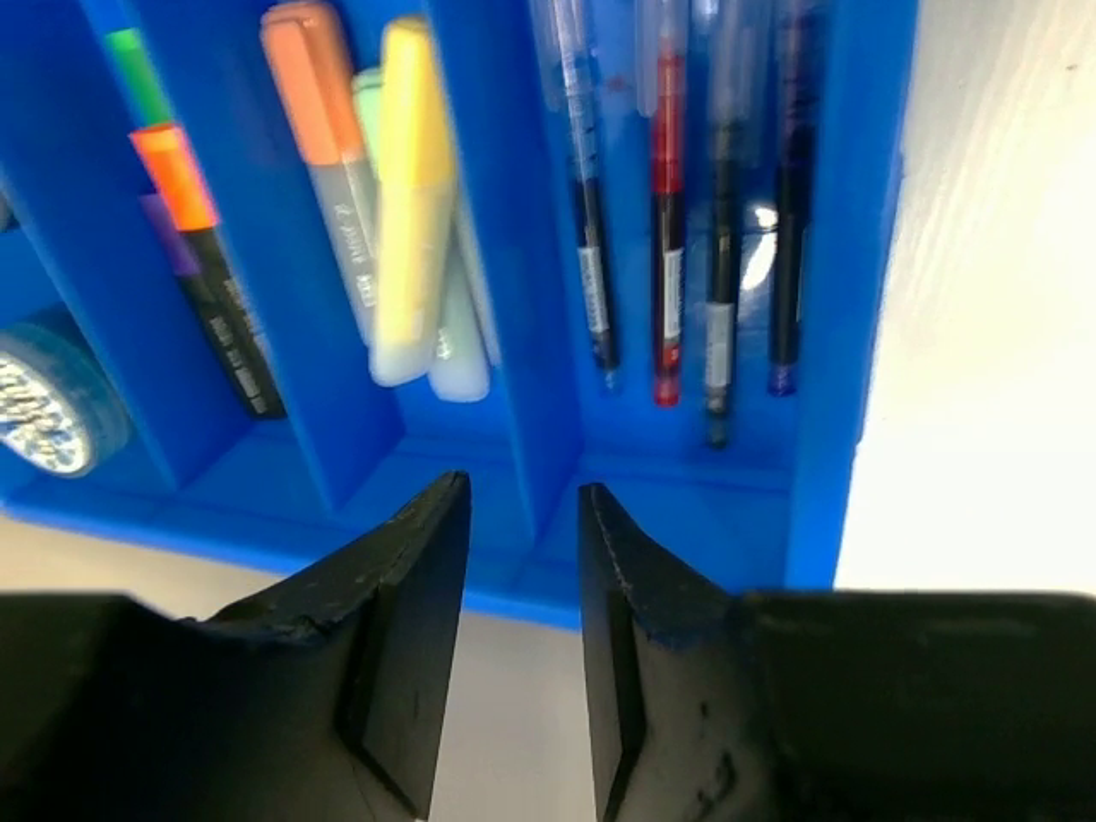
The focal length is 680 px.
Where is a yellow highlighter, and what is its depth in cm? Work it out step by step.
Position in the image: (416, 172)
Edges: (381, 200), (453, 203)
Span in the image = sqrt((453 - 381)^2 + (203 - 200)^2) = 72 px
Physical span ≈ 2.1 cm
Depth = focal length * physical span / span in the image = 680 * 2.1 / 72 = 19.8 cm
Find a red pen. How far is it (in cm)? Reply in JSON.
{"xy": [660, 93], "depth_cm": 18.7}
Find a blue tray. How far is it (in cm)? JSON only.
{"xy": [214, 483], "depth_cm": 28.5}
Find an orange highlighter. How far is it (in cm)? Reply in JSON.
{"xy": [214, 295], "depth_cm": 26.8}
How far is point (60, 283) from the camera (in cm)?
23.2
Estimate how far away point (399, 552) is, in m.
0.10
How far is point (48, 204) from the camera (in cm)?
22.5
